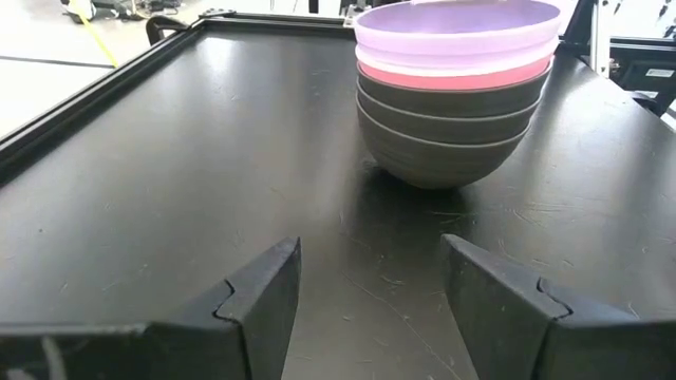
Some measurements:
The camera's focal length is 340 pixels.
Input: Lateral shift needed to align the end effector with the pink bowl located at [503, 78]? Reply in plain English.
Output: The off-center distance of the pink bowl located at [503, 78] from the gripper centerline is 9.8 cm to the right.
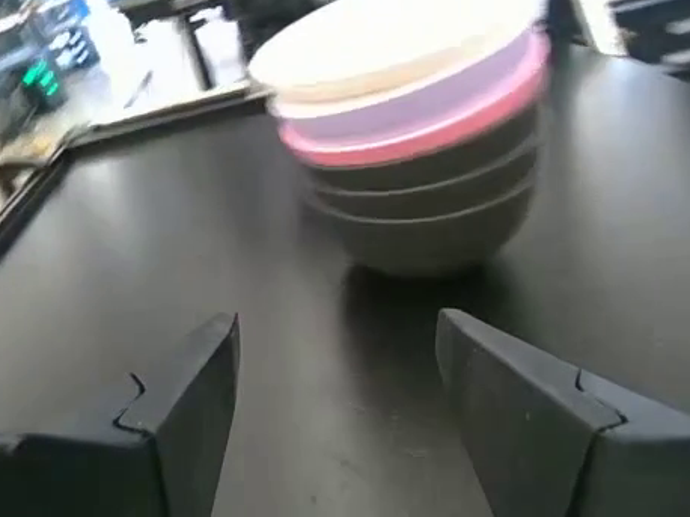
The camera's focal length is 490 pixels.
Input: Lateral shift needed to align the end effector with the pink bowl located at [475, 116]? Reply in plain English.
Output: The off-center distance of the pink bowl located at [475, 116] from the gripper centerline is 7.3 cm to the right.
